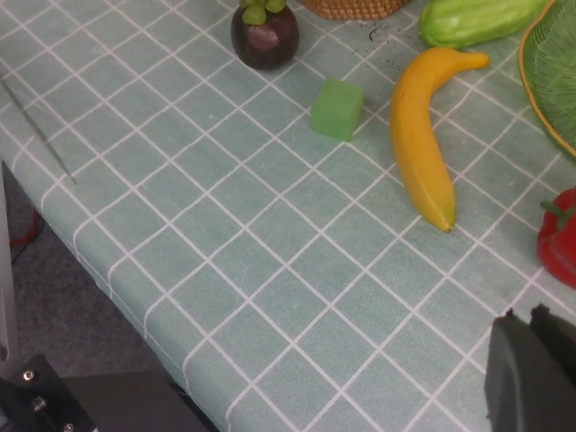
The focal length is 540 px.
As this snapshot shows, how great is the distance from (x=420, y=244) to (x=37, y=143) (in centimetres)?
34.3

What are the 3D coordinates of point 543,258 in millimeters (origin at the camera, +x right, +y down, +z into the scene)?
(186, 31, 390)

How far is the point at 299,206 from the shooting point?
1.476ft

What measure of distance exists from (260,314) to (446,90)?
26.9cm

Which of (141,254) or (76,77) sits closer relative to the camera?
(141,254)

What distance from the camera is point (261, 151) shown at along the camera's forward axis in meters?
0.479

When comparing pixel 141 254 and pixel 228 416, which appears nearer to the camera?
pixel 228 416

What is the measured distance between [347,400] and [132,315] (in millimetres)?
180

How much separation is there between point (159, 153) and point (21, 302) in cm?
96.2

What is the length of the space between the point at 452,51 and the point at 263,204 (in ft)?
0.724

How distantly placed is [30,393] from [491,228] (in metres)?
0.362

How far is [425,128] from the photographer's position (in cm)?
44.2

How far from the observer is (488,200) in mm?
441

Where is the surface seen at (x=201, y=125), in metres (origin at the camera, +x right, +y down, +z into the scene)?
(-0.078, -0.082, 0.498)

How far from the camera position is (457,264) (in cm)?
41.5

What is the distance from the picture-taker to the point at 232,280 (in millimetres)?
421

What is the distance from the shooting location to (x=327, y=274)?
0.418 metres

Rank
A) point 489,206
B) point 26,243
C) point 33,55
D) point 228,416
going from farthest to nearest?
point 26,243 > point 33,55 > point 489,206 > point 228,416

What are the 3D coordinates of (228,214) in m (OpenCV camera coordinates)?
(-0.049, -0.001, 0.450)

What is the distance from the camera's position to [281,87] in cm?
51.4

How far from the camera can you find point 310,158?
473 millimetres

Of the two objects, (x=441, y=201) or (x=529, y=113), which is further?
(x=529, y=113)

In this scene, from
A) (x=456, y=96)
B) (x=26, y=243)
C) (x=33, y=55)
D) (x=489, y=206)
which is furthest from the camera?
(x=26, y=243)
